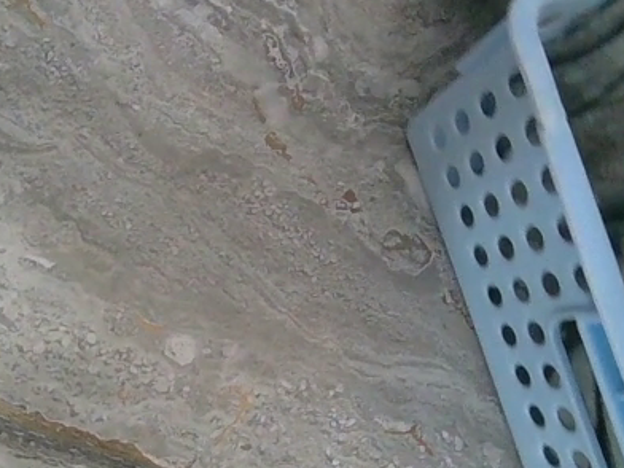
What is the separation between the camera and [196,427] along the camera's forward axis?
19.9 cm

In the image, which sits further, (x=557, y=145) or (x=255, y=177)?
(x=255, y=177)

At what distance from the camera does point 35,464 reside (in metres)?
0.18

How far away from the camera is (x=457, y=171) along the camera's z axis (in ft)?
0.74

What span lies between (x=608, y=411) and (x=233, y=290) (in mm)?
121

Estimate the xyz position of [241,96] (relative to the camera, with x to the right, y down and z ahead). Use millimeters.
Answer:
(-26, -50, 232)

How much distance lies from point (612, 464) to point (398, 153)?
0.13m

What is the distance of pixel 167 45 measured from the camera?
8.90 inches

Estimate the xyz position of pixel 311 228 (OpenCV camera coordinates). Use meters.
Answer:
(-0.001, -0.002, 0.230)

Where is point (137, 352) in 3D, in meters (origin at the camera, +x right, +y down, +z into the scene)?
(-0.057, 0.039, 0.198)

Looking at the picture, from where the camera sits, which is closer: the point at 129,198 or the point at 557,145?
the point at 557,145

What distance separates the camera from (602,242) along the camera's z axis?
0.564ft

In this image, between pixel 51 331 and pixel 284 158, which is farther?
pixel 284 158

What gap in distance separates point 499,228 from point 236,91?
4.11 inches

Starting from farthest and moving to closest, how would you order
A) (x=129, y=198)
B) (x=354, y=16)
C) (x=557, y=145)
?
(x=354, y=16) > (x=129, y=198) > (x=557, y=145)

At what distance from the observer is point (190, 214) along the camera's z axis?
21.5cm

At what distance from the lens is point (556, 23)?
0.658 feet

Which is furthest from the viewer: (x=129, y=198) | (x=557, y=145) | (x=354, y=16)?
(x=354, y=16)

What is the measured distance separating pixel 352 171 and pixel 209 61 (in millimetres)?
66

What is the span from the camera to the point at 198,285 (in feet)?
0.69

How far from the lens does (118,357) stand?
0.640ft

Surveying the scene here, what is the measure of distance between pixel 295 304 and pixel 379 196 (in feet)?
0.18

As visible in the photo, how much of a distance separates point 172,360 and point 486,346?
0.12 m
